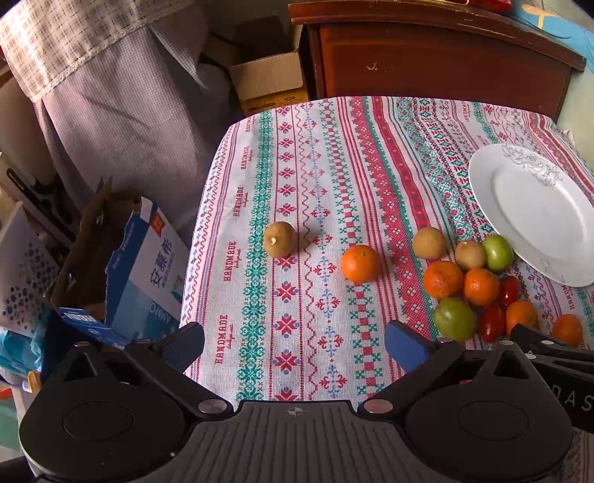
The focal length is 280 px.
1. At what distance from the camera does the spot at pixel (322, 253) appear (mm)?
About 238 mm.
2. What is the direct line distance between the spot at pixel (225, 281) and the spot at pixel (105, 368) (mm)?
About 168 mm.
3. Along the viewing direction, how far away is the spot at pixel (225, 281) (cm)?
About 23.3 cm.
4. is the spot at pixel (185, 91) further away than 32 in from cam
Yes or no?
No.
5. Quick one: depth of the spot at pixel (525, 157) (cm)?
About 26.8 cm.
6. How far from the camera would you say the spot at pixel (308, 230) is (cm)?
About 25.6 cm.
